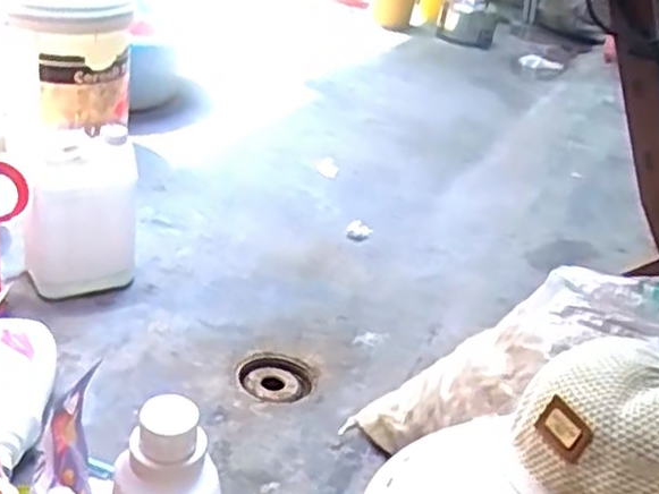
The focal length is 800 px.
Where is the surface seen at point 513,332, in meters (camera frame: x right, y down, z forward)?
(0.199, 0.093, 0.867)

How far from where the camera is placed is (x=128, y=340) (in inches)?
48.34

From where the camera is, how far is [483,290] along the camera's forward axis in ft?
4.540

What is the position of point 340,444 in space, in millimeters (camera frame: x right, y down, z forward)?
(14, 252, 1015)

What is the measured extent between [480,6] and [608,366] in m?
2.278

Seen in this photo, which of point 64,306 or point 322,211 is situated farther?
point 322,211

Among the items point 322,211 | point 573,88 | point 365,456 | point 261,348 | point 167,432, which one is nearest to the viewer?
point 167,432

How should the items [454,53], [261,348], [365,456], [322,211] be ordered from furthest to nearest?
[454,53] > [322,211] > [261,348] > [365,456]

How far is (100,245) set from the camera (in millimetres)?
1275

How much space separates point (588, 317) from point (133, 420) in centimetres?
59.9

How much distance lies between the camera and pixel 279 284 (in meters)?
1.377

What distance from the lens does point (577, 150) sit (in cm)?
206.2

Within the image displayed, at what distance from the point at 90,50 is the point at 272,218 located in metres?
0.494

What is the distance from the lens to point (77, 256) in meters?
1.258

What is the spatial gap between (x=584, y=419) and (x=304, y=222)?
1.172 metres

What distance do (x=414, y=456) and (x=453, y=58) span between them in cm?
244.1

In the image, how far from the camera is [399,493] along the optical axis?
1.906 ft

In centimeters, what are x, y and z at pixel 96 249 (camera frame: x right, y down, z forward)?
(-37.6, 0.5, 127.4)

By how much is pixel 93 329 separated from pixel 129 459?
0.633 metres

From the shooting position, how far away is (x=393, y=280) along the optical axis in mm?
1458

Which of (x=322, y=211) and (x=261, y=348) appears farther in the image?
(x=322, y=211)

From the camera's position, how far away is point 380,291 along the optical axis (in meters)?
1.426

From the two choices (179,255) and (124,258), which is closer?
(124,258)
